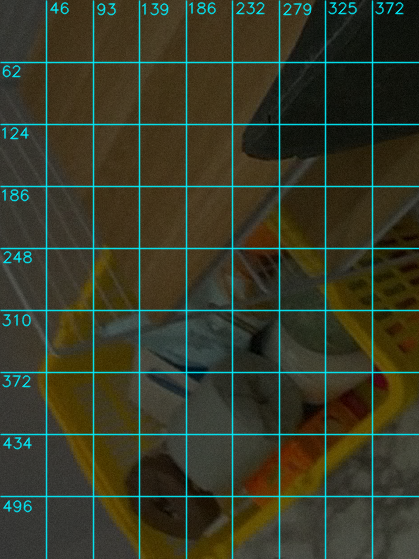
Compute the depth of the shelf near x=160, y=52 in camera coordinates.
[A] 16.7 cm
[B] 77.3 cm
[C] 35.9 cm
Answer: C
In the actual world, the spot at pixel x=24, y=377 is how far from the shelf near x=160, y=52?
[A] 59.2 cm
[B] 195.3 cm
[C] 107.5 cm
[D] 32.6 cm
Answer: A
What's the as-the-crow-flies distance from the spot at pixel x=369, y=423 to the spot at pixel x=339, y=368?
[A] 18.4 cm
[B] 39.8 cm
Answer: A
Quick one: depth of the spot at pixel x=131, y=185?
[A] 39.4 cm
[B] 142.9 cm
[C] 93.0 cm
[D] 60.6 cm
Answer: A
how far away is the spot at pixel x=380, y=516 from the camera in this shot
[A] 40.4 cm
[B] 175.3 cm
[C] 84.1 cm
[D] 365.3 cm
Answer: C
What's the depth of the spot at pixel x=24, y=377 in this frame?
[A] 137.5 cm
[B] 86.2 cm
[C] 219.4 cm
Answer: B
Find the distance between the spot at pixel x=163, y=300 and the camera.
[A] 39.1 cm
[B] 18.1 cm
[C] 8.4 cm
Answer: A
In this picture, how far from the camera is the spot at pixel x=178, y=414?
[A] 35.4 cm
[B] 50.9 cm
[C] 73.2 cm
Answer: C
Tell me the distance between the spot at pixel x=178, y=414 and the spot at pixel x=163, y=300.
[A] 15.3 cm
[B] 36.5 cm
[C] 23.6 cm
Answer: B
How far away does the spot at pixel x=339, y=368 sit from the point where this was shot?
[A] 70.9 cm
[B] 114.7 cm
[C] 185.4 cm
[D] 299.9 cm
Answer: A
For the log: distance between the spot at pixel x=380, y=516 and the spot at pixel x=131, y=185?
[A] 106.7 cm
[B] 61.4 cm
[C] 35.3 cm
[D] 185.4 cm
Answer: B
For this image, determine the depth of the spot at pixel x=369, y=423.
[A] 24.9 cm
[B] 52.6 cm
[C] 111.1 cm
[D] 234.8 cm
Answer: B
